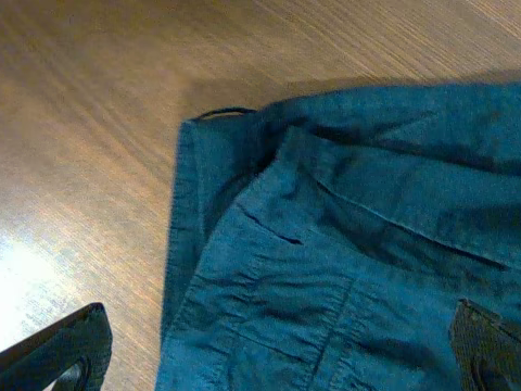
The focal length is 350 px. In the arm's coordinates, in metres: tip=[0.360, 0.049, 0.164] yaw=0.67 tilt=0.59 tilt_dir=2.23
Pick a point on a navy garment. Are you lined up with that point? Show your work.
Navy garment: at (380, 202)
Spot straight below the gripper: (279, 271)
Gap right in the picture ≈ 0.078 m
Gap up in the picture ≈ 0.053 m
Picture right, in the arm's axes = (cos(yaw), sin(yaw)) = (cos(0.67), sin(0.67)) = (0.784, 0.621)
Picture up, in the arm's axes = (-sin(yaw), cos(yaw)) = (-0.621, 0.784)
Move = gap right × picture right + gap up × picture up = 0.078 × (0.784, 0.621) + 0.053 × (-0.621, 0.784) = (0.028, 0.090) m
Target = tip + move = (0.360, 0.049) + (0.028, 0.090) = (0.388, 0.139) m
Length of the move = √(0.028² + 0.090²) = 0.094 m
Lined up (within 0.02 m)? 0.094 ≥ 0.02, so no
